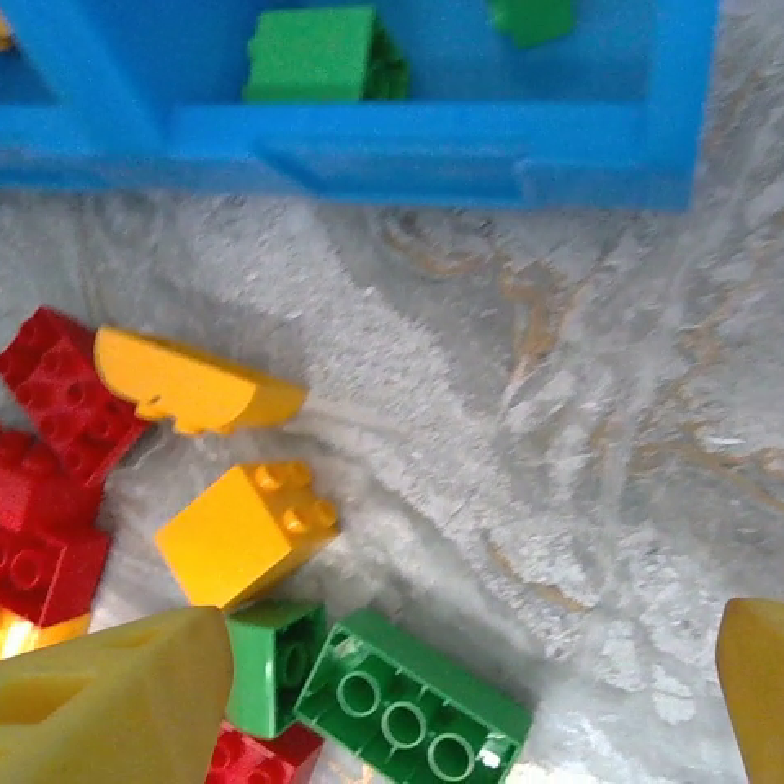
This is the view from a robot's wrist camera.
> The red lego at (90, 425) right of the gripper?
no
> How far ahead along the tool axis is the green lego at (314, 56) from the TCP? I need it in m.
0.143 m ahead.
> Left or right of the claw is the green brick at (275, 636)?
For the green brick at (275, 636), it's left.
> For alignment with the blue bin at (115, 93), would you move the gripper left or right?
Pretty sure it's left.
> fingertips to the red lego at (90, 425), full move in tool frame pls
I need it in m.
Measured from the fingertips in the gripper's own frame, the red lego at (90, 425) lies 0.131 m left, 0.032 m down and 0.124 m forward.
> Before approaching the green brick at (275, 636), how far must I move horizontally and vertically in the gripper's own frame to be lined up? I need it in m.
Move 0.058 m left and 0.073 m down.
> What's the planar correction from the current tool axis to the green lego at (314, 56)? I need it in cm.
It's 4.6 cm left and 8.2 cm up.
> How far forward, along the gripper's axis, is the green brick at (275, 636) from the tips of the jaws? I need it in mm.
Something like 70 mm.
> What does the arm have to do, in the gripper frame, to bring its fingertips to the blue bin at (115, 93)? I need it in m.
Shift 0.092 m left, 0.072 m up and 0.112 m forward.
